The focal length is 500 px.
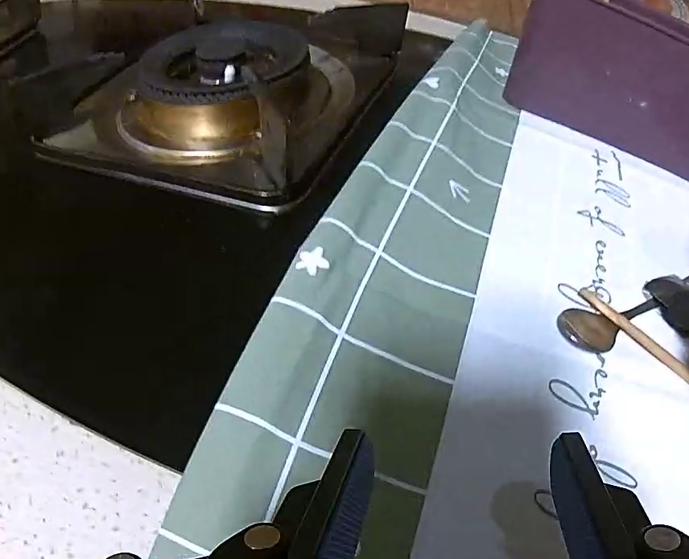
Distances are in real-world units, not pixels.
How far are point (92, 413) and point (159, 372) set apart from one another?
0.033m

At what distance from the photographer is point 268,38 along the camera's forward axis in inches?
12.46

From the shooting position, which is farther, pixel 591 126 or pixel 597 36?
pixel 591 126

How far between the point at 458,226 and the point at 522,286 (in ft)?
0.154

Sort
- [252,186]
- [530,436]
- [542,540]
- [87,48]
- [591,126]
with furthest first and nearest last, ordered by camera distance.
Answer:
1. [87,48]
2. [591,126]
3. [252,186]
4. [530,436]
5. [542,540]

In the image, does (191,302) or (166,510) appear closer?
(166,510)

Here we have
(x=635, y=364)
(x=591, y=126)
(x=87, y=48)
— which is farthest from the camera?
(x=87, y=48)

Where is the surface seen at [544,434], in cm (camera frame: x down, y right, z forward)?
(6.2, 7.8, 17.9)

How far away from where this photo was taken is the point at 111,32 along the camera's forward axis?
1.356ft

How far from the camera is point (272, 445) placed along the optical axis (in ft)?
0.531

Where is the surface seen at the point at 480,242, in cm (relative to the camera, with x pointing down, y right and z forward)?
(-2.0, 7.0, 24.9)

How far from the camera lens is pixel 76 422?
6.74 inches

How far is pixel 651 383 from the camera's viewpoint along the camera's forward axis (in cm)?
19.5

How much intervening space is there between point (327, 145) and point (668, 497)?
0.245 m

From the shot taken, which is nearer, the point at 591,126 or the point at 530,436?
the point at 530,436

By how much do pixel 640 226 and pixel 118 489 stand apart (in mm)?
315

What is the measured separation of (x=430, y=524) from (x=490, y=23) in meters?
0.477

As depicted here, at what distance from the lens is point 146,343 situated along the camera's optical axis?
195 millimetres

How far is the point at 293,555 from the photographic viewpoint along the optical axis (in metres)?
0.074

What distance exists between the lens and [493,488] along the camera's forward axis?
16.5 cm

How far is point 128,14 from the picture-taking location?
0.446 metres

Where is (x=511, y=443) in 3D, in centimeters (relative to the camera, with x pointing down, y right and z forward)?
(6.4, 6.3, 17.7)

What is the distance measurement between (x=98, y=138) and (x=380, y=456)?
0.254 m
